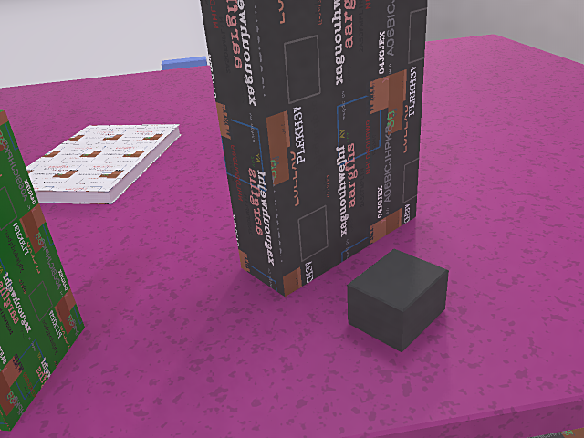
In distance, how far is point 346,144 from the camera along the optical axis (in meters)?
0.383

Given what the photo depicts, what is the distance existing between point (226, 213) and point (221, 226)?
0.026 meters

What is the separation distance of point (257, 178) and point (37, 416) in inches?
8.14

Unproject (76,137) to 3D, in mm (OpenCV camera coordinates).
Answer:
(-308, -117, 719)

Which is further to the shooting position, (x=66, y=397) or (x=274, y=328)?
(x=274, y=328)

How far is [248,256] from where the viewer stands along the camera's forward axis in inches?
16.35

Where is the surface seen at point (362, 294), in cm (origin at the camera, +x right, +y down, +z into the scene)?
(4.7, 5.0, 33.8)

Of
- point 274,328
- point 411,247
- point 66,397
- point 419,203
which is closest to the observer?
point 66,397

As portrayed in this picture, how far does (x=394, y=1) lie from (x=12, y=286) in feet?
1.051

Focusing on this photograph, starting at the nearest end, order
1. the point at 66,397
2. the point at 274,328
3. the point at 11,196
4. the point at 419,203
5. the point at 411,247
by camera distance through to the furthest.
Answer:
the point at 11,196
the point at 66,397
the point at 274,328
the point at 411,247
the point at 419,203

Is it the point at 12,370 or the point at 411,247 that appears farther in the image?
the point at 411,247

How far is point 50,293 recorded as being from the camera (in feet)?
1.117

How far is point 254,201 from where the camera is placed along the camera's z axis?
374mm

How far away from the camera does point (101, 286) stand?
42.7 cm

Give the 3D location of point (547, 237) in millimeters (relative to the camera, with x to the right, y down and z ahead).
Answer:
(223, 16, 440)

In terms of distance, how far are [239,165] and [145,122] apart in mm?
492

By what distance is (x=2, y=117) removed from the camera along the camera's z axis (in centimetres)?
29.5

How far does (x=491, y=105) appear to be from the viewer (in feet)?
2.470

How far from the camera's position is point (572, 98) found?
2.472 feet

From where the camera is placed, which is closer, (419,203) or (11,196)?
(11,196)

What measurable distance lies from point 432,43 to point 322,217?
0.913m

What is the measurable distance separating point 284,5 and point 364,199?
6.92 inches

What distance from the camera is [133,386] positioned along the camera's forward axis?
32.8 cm
